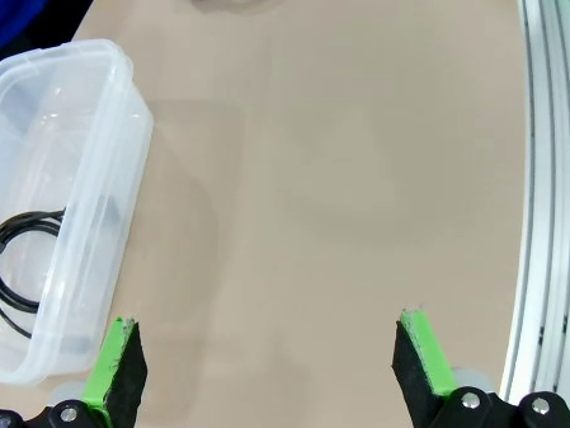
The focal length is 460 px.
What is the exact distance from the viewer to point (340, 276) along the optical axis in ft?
1.307

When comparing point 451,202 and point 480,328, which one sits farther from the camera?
point 451,202

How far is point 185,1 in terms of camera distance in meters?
0.563

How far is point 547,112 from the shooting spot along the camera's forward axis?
557 millimetres

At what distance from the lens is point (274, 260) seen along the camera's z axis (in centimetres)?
41.6

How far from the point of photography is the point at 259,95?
0.482 metres

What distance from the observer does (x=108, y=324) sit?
0.426 m

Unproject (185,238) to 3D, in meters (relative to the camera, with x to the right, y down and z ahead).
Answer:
(-0.097, 0.024, 0.443)

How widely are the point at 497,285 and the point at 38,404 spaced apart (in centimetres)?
47.1

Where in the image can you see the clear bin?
[139,135]

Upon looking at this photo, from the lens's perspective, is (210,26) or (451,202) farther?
(210,26)

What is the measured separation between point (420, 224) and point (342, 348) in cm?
12.9

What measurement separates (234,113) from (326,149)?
11.1cm

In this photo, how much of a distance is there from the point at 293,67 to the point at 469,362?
1.131ft

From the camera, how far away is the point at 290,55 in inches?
19.36

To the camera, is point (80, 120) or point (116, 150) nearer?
point (116, 150)

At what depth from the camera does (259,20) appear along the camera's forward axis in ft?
1.706

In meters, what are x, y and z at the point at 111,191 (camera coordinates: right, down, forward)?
(-0.164, -0.021, 0.414)
